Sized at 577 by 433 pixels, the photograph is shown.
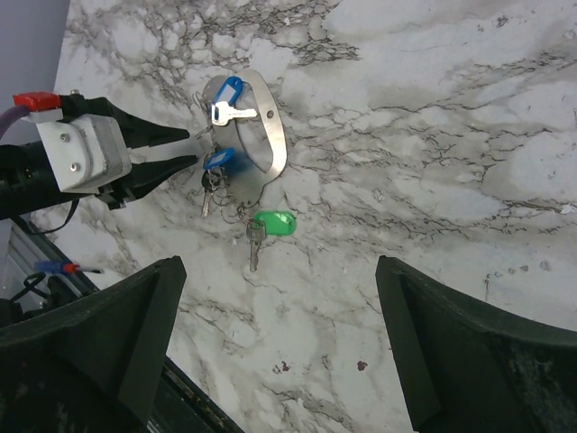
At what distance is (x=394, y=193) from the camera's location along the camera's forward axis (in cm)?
27.9

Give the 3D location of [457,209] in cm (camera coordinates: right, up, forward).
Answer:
(12.0, 0.7, 25.4)

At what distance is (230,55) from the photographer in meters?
0.38

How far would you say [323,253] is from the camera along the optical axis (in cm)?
31.3

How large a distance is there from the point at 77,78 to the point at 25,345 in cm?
62.2

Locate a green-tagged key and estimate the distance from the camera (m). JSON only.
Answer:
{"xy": [253, 246], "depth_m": 0.356}

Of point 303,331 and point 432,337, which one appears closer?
point 432,337

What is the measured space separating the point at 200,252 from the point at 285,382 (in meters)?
0.17

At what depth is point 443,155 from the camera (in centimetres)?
25.9

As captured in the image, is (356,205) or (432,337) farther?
(356,205)

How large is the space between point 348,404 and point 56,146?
0.30 metres

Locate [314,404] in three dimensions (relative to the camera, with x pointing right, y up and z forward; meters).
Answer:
(0.021, -0.168, 0.318)

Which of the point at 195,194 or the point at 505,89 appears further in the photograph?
the point at 195,194

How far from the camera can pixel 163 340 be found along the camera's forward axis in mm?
127

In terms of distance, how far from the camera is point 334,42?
1.013 feet

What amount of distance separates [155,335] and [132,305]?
22 millimetres

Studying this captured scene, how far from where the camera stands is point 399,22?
277mm

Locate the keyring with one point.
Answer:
[271, 126]

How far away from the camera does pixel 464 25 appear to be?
251mm
